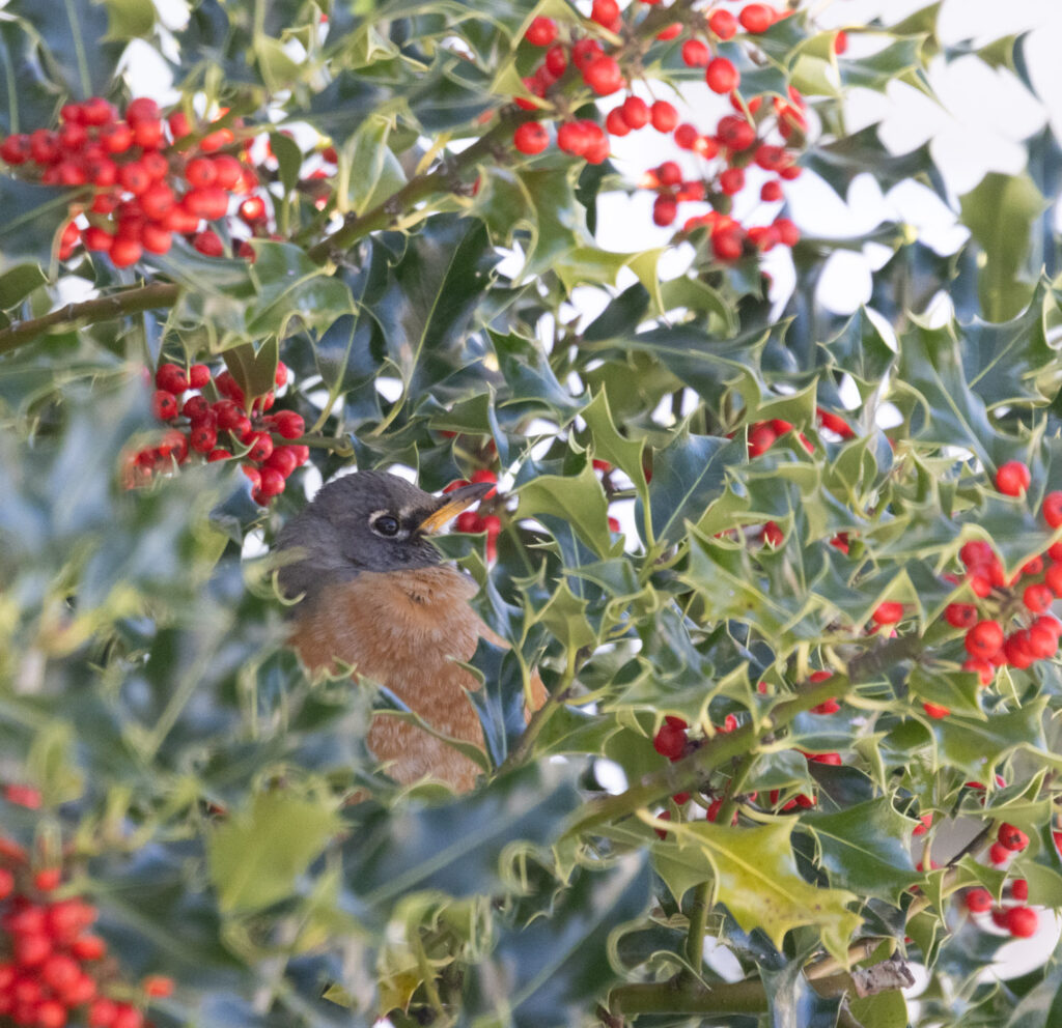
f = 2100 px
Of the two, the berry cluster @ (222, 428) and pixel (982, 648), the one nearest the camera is pixel (982, 648).
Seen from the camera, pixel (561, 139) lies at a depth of 48 cm.
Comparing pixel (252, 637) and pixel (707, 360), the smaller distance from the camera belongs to pixel (252, 637).
